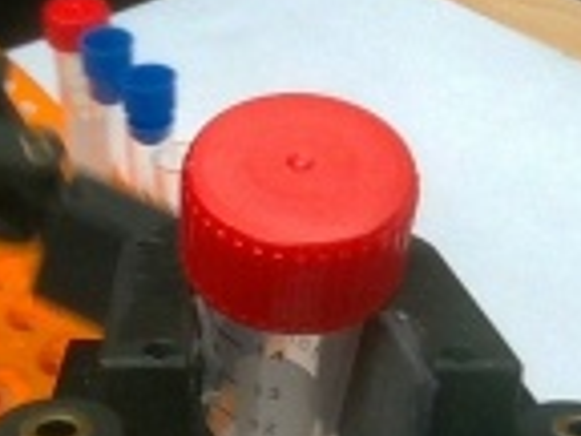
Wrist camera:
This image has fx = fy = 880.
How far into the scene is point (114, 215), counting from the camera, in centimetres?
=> About 14 cm.
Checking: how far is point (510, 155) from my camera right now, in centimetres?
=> 42 cm, roughly.
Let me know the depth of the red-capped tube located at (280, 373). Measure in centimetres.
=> I'd say 7 cm.
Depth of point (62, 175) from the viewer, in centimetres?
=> Close to 14 cm.
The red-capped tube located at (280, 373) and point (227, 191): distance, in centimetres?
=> Somewhere around 2 cm.
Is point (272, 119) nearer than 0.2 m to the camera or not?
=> yep
